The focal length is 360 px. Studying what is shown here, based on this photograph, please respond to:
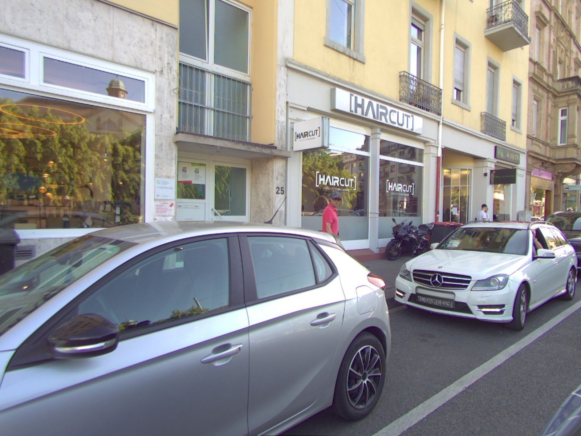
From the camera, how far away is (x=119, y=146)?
25.6 ft

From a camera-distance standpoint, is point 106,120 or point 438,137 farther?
point 438,137

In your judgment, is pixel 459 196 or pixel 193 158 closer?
pixel 193 158

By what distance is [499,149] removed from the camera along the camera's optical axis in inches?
611

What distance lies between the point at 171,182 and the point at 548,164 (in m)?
21.3

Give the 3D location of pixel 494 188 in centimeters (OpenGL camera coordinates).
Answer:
(879, 123, -1544)

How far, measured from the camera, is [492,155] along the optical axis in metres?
14.9

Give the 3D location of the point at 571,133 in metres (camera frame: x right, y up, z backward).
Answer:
(16.16, 4.70, -20.57)

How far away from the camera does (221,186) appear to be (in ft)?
30.9

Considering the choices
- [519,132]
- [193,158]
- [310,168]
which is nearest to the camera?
[193,158]

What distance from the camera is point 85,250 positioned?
196 centimetres

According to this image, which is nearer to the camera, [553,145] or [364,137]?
[364,137]

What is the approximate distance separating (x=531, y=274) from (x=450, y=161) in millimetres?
11337

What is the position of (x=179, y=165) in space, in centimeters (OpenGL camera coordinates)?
(-223, 102, -722)

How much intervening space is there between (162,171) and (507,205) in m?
17.4

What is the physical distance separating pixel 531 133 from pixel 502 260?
16541 mm

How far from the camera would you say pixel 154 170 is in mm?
6070

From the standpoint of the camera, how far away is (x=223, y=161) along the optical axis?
25.8 feet

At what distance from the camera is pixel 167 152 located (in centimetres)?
616

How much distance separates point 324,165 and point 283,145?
332 inches

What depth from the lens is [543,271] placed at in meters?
5.34

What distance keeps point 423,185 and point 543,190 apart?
1431 centimetres

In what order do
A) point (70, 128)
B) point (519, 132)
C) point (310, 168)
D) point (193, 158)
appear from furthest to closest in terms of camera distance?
point (519, 132) → point (310, 168) → point (70, 128) → point (193, 158)
